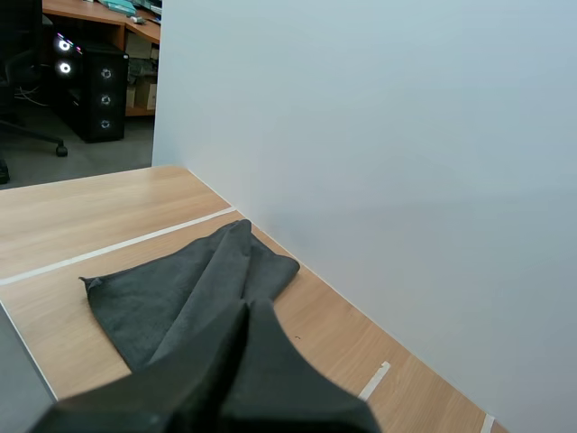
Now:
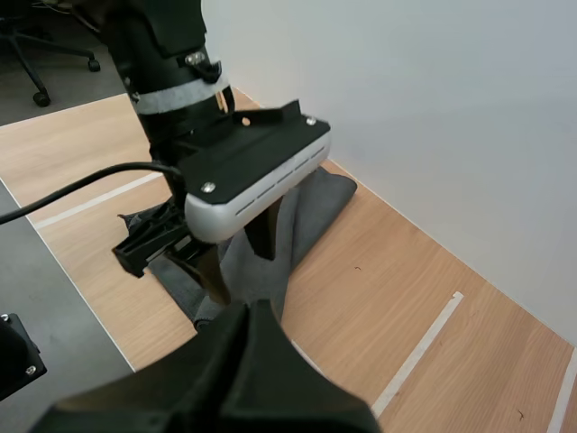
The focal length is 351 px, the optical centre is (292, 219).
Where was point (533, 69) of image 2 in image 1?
[424, 178]
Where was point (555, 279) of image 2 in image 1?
[463, 347]
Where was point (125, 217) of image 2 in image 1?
[86, 280]
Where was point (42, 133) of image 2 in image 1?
[14, 203]
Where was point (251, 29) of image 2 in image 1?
[217, 134]
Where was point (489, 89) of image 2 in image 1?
[398, 191]
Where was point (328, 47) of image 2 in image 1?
[278, 152]
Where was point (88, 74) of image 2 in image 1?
[54, 158]
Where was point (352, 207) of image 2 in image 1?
[294, 284]
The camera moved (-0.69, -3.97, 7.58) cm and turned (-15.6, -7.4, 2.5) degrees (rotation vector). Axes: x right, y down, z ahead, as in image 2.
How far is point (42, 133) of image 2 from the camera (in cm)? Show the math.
In image 1: (14, 203)
Lens distortion: small
With the camera's turn undone = (14, 203) rotated by (15.6, 7.4, -2.5) degrees = (69, 120)
Parallax in x = 69 - 42 = 27 px
Pixels from centre = 69 - 292 = -223 px
Depth = (focal length · move right - pixels from centre · move ahead) / parallax = (351 · (-0.69) - (-223) · 7.58) / 27 = (-242.19 - (-1690.34)) / 27 = 1448.15 / 27 = 53.6 cm
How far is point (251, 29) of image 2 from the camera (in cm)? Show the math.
In image 1: (217, 134)
Lens distortion: small
With the camera's turn undone = (217, 134) rotated by (15.6, 7.4, -2.5) degrees = (252, 29)
Parallax in x = 252 - 251 = 1 px, too small to triangulate
Depth by eye ≈ 63.4 cm
